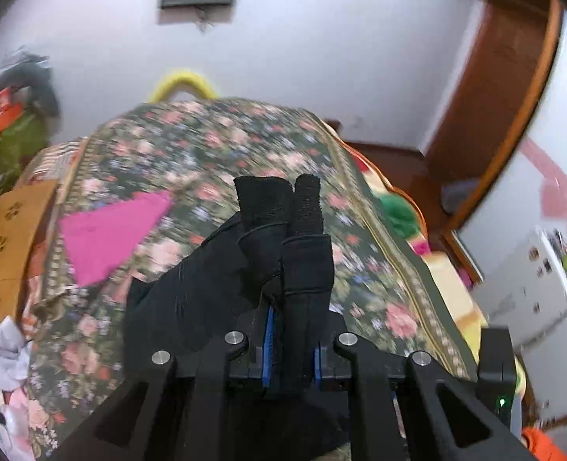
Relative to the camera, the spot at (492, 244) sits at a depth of 0.953 m.
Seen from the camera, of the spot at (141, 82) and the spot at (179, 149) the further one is the spot at (141, 82).
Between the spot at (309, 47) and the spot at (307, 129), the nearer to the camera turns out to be the spot at (307, 129).
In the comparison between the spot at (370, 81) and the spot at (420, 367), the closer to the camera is the spot at (420, 367).
